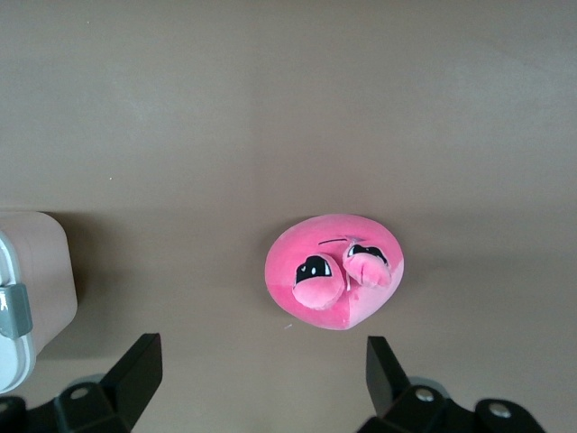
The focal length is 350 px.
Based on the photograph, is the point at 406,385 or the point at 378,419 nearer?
the point at 378,419

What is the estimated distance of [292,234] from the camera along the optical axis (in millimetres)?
462

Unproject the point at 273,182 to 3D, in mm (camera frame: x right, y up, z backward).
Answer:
(-26, 53, -526)

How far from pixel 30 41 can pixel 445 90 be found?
23.76 inches

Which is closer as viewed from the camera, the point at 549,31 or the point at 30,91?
the point at 549,31

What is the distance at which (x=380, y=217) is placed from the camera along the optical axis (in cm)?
52.8

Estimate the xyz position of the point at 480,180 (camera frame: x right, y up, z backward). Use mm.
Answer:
(279, 55, -511)

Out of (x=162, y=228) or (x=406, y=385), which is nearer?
(x=406, y=385)

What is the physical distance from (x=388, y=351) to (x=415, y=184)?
418 millimetres

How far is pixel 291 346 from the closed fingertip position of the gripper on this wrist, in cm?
43.7

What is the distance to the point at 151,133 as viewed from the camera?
52.0cm

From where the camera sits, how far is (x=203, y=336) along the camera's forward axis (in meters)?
0.578

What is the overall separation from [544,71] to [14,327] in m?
0.766

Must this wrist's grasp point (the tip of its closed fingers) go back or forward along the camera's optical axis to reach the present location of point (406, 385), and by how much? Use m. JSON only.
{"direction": "back", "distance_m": 0.051}

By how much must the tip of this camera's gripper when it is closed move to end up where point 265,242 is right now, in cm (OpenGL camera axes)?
(-2.8, 2.2, -37.9)

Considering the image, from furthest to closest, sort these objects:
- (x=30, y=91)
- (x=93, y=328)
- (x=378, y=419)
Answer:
(x=93, y=328) > (x=30, y=91) > (x=378, y=419)

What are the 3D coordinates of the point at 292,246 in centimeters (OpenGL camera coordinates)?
(0.2, -3.6, -44.1)

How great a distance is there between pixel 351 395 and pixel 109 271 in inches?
17.70

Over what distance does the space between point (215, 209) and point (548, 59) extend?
519mm

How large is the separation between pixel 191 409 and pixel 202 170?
1.368 feet

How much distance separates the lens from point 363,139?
1.668ft

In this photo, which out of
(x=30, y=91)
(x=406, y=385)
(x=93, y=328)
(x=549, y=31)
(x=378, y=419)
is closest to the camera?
(x=378, y=419)

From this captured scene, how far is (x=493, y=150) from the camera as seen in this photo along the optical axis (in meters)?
0.503

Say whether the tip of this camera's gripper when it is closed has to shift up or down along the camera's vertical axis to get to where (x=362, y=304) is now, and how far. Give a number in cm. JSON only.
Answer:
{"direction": "down", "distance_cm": 3.8}

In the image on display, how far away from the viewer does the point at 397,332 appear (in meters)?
0.560

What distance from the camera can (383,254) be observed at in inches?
15.27

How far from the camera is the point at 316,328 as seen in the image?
56.5 cm
